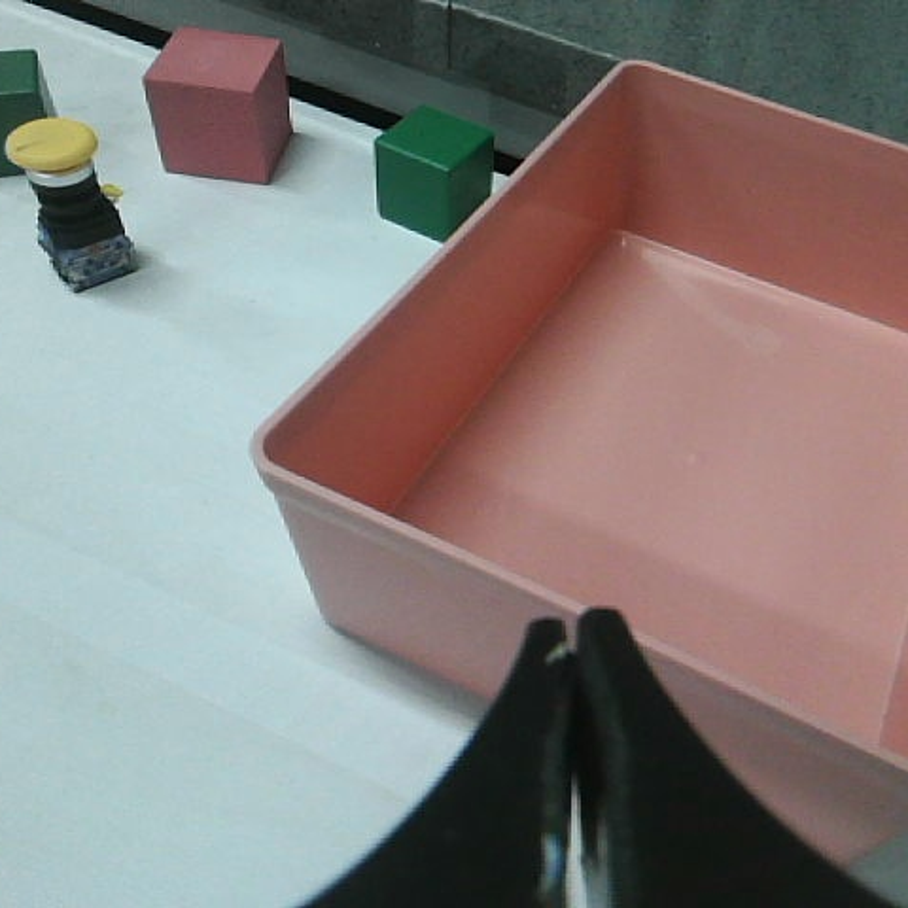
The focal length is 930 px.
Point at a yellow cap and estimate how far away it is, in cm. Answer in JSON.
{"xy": [53, 142], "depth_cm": 42.4}
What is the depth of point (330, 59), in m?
0.58
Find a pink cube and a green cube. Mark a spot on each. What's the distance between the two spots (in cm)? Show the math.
Pink cube: pixel (218, 84), depth ≈ 50.3 cm
Green cube: pixel (436, 156), depth ≈ 50.2 cm
Offset across the image ≈ 12.2 cm
Depth offset = 50.3 - 50.2 = 0.1 cm
Total distance = sqrt(offset across the image^2 + depth offset^2) = sqrt(12.2^2 + 0.1^2) = 12.2 cm
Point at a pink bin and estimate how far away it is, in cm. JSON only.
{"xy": [721, 383], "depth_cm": 47.7}
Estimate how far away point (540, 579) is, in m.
0.39
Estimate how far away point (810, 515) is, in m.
0.43
